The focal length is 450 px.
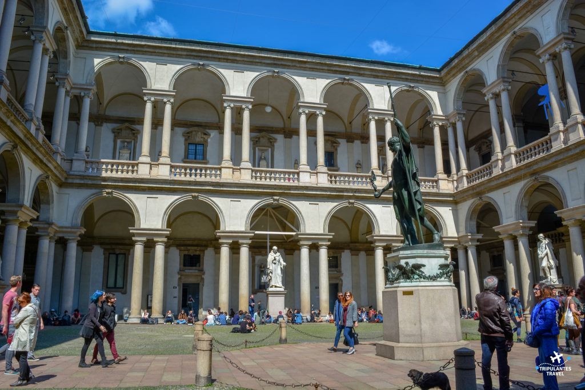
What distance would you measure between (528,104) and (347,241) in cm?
1335

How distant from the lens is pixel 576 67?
77.4 ft

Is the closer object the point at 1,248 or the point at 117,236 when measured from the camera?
the point at 1,248

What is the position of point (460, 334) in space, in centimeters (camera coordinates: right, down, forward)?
(320, 265, 865)

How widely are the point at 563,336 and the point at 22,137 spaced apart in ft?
58.5

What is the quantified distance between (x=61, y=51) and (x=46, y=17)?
11.9ft

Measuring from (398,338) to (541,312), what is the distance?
11.1ft

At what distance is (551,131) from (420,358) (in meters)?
14.8

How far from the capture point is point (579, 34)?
21781 millimetres

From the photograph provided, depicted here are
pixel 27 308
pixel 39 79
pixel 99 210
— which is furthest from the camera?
pixel 99 210

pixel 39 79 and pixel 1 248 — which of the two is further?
pixel 1 248

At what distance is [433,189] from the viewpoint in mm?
25219

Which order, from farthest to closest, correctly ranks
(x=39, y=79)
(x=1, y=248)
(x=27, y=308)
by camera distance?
(x=1, y=248)
(x=39, y=79)
(x=27, y=308)

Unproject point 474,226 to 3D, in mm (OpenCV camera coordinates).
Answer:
(9695, 1674, 24203)

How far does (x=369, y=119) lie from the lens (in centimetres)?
2497

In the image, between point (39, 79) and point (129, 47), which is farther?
point (129, 47)

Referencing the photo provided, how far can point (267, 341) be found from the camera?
42.7 ft

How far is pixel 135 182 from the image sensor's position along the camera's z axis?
21.3 m

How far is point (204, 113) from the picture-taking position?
1080 inches

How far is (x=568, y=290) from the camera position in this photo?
31.6 feet

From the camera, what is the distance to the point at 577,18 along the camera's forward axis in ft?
69.4

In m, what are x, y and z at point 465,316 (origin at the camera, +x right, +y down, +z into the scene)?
(8.88, 6.23, 23.25)

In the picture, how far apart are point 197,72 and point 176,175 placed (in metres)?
6.36
